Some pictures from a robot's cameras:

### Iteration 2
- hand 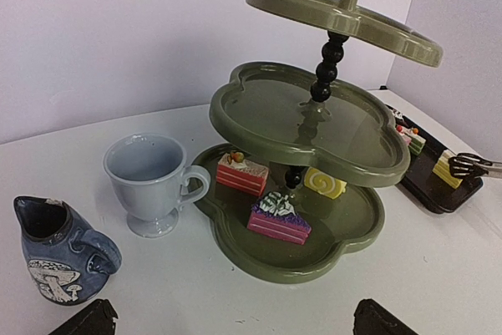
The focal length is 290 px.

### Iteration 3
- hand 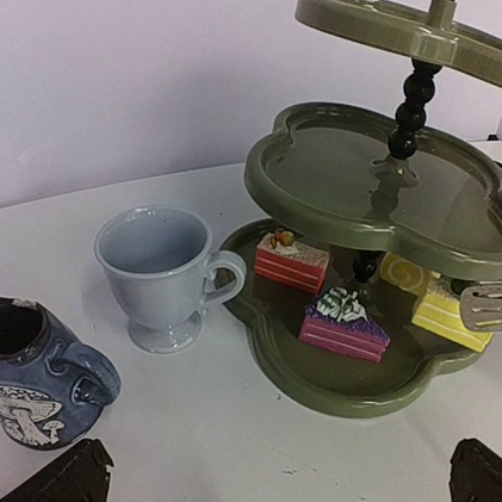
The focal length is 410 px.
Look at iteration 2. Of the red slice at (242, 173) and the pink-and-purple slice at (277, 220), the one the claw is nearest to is the pink-and-purple slice.
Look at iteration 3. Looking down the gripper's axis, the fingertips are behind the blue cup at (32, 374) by 3.8 inches.
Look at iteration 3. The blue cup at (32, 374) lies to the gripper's left.
